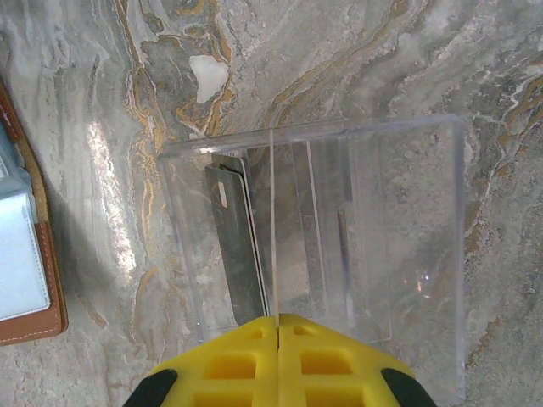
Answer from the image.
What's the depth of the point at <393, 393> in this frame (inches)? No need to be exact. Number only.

2

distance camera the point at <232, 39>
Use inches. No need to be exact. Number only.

6

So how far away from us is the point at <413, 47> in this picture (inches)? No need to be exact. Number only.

6

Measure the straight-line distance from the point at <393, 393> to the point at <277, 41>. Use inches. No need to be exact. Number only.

6

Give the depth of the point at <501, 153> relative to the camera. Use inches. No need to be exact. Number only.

6

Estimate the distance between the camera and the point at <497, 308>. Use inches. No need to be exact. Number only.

7

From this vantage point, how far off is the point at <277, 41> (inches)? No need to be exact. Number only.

6

